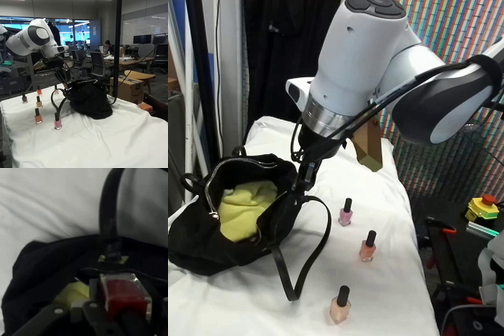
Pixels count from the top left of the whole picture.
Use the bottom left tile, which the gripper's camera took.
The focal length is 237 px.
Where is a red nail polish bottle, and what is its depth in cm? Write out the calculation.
Pixel: (125, 294)
Edge pixels: (105, 298), (149, 295)
Apparent span = sqrt((149 - 105)**2 + (298 - 295)**2) = 44 px
Real span ~ 2.6 cm
Depth = focal length * real span / apparent span = 237 * 2.6 / 44 = 14.0 cm
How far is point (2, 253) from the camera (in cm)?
37.6
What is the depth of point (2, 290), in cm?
41.7
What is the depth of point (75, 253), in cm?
24.6
